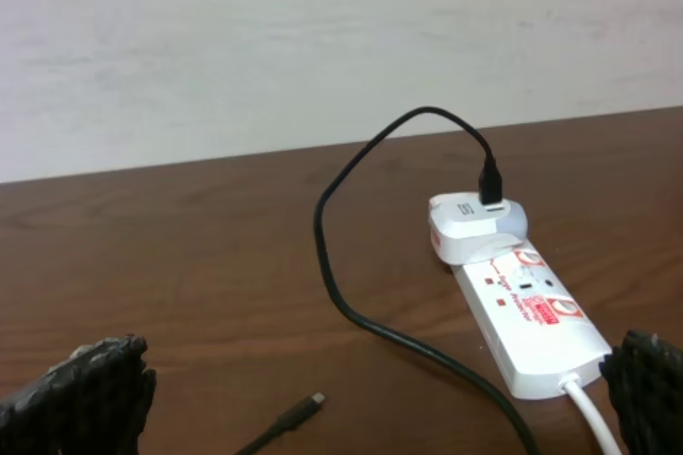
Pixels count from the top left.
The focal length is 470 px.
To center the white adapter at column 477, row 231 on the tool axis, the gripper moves 78 mm right and 85 mm down.
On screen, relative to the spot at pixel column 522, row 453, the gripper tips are higher.
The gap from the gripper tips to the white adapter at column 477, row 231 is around 258 mm.
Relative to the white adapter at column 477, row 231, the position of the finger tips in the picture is lower.
